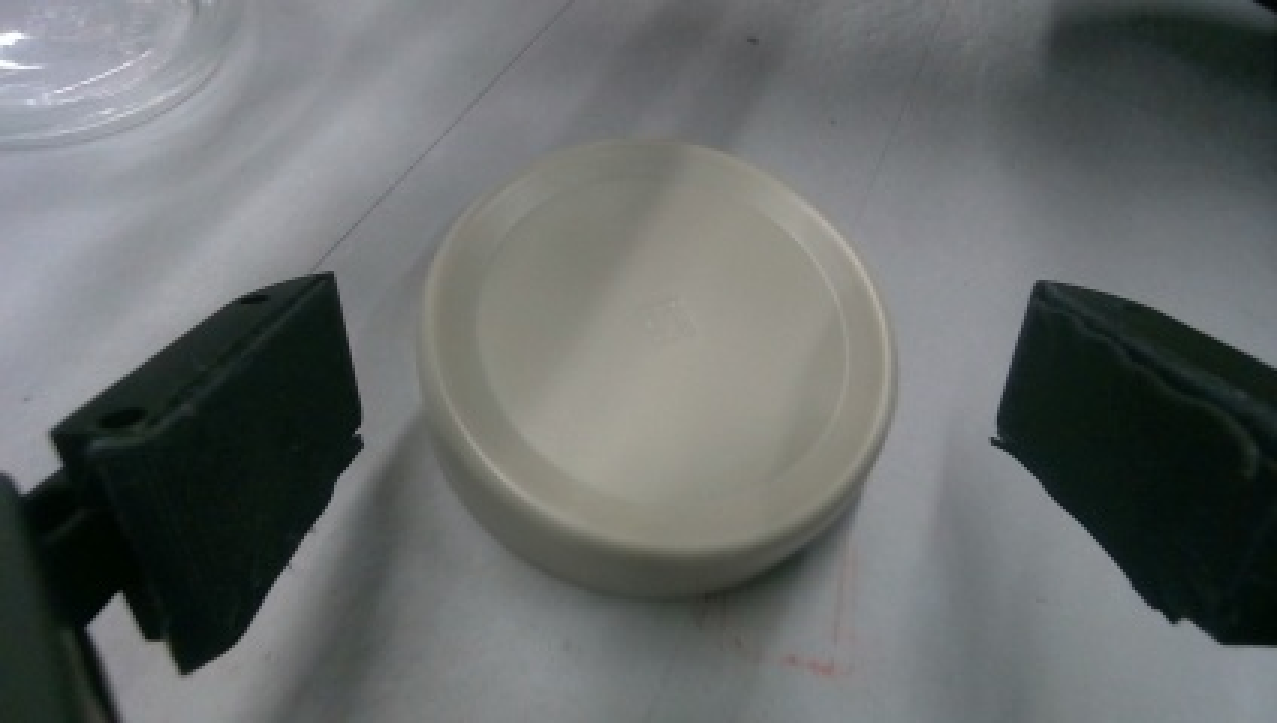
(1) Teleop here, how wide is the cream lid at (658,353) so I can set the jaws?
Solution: Best guess: 7.7 cm.
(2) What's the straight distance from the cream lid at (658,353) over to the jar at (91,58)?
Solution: I get 14.2 cm.
